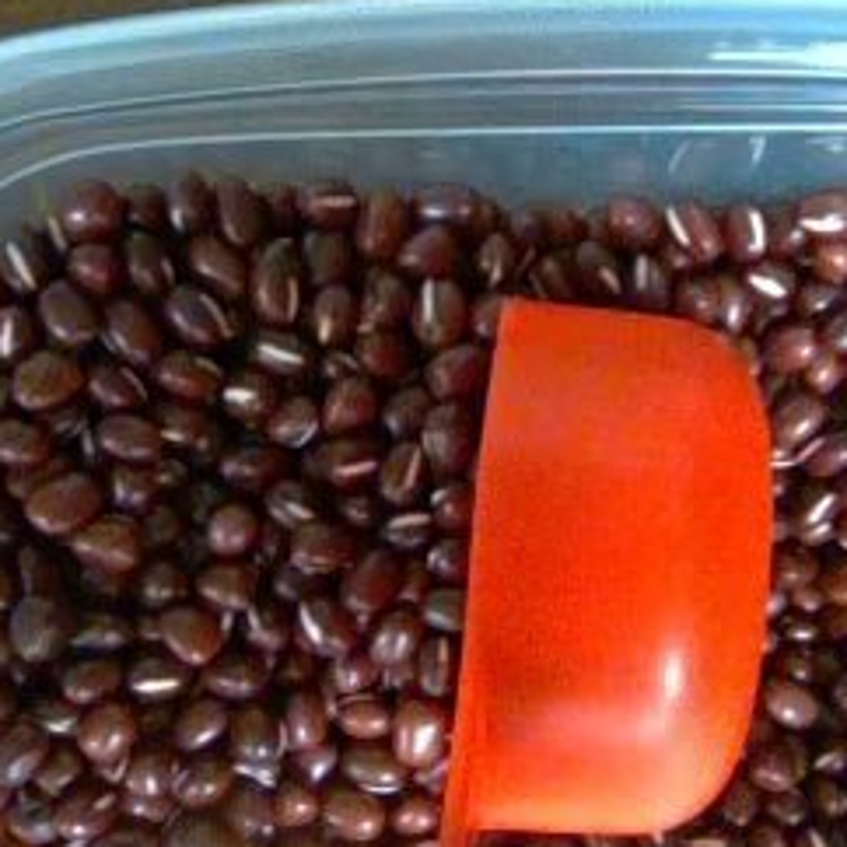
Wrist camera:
Q: Along its longest axis, how long is the orange scoop located at (x=621, y=537)? Answer in a sentence.
A: In the real world, the longest dimension of the orange scoop located at (x=621, y=537) is about 2.0 inches.
Q: Any idea how wide the orange scoop located at (x=621, y=537) is? Answer in a sentence.
A: A grasp on the orange scoop located at (x=621, y=537) requires a jaw opening of about 1.1 inches.
Q: Depth to the orange scoop located at (x=621, y=537), please. Answer in a sentence.
A: The depth of the orange scoop located at (x=621, y=537) is 4.2 inches.
